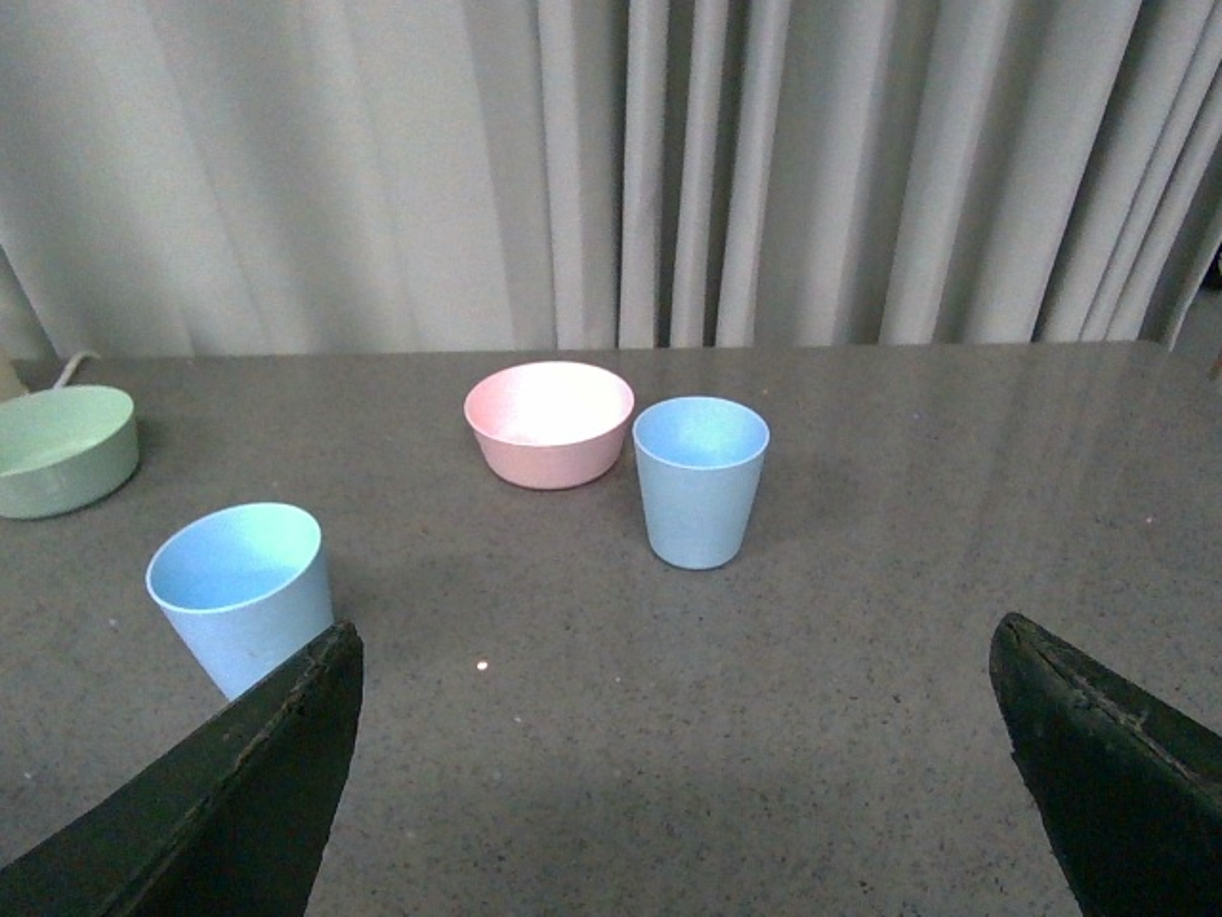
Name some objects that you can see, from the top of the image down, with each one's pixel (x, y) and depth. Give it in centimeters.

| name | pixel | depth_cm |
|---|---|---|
| white curtain | [178, 176] | 63.9 |
| pink bowl | [548, 425] | 59.4 |
| light green bowl | [62, 449] | 57.6 |
| light blue cup | [699, 459] | 47.1 |
| light blue cup | [245, 589] | 39.2 |

